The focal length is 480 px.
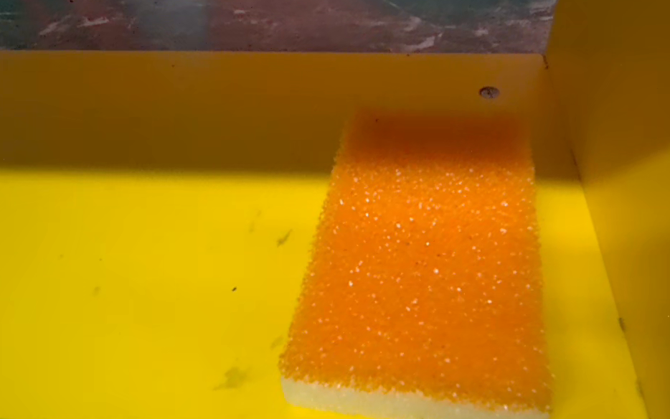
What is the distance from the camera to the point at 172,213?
0.639 feet

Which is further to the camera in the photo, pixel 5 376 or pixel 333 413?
pixel 5 376

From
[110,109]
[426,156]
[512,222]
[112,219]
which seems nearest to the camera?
[512,222]

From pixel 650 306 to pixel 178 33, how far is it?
1.013 ft

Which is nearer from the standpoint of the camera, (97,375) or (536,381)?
(536,381)

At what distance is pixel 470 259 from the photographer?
139 millimetres

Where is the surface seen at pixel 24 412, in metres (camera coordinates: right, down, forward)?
(-0.090, 0.056, 0.144)

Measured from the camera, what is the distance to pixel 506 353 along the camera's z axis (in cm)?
11.8

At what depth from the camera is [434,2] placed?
1.114ft

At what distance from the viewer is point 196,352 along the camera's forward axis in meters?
0.151

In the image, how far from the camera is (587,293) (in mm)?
149

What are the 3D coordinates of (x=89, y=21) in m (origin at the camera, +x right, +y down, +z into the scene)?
(-0.163, -0.116, 0.357)

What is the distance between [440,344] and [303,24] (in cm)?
25.6

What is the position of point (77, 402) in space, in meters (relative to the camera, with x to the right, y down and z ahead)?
(-0.075, 0.054, 0.144)

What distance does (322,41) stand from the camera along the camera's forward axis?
0.310 meters

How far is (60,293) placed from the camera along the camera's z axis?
0.173 meters

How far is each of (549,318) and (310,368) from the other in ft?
0.253

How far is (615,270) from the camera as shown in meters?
0.147

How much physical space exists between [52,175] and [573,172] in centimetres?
21.6

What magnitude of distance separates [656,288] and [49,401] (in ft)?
0.577

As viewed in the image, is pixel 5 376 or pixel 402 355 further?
pixel 5 376

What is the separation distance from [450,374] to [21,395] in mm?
127

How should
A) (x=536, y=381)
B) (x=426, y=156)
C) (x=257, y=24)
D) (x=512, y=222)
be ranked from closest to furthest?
(x=536, y=381), (x=512, y=222), (x=426, y=156), (x=257, y=24)
